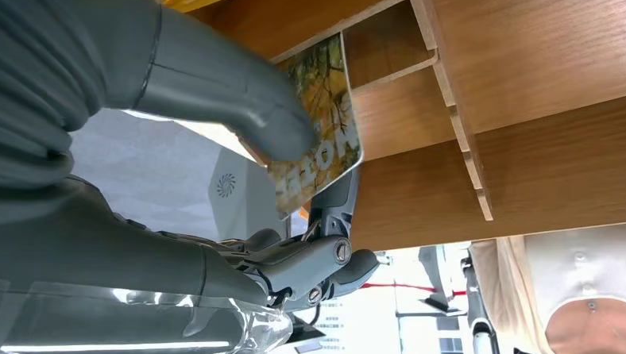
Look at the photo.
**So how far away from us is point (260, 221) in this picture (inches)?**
49.9 in.

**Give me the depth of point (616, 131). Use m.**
0.174 m.

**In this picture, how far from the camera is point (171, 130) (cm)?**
215.2 cm.

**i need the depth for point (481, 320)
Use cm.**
166.7 cm.

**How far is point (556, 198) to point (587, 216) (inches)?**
0.6 in.

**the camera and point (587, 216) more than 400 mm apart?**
No.

